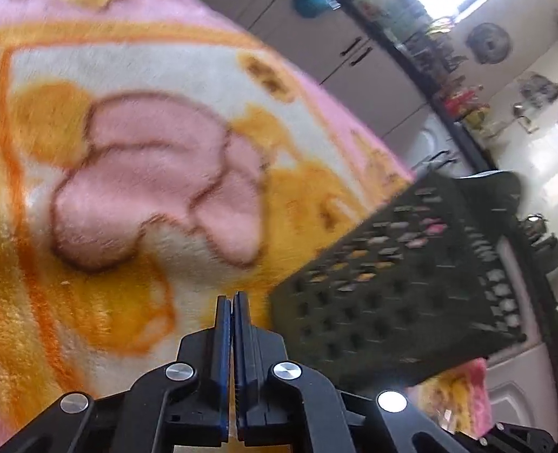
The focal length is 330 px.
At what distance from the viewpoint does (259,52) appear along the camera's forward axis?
0.438 m

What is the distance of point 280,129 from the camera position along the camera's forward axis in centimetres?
33.2

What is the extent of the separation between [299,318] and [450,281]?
0.086m

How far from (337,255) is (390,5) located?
1993mm

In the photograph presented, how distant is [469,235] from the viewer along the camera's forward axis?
4.65 inches

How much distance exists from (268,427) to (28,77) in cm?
21.9

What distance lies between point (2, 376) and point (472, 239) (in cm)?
18.7

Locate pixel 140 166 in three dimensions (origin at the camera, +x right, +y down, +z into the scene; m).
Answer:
(-0.079, -0.035, 0.179)

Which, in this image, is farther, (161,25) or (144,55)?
(161,25)

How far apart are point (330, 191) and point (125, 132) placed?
212mm

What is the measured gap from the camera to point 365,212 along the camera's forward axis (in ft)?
1.244

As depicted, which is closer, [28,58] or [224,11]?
[28,58]

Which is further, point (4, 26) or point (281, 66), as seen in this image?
point (281, 66)

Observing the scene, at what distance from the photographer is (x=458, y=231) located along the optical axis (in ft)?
0.402

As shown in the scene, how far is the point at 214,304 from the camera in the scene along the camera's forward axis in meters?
0.169

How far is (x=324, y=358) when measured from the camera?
155 mm

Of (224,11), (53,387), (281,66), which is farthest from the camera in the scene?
(224,11)

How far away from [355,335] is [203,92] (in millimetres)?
230

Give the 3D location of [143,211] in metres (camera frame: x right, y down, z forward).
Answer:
(-0.068, -0.008, 0.158)

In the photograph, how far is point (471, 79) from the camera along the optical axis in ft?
5.622

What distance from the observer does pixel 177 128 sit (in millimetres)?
220

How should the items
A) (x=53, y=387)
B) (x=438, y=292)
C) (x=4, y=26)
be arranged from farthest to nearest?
1. (x=4, y=26)
2. (x=438, y=292)
3. (x=53, y=387)

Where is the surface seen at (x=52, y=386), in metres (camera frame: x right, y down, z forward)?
(-0.083, 0.062, 0.093)
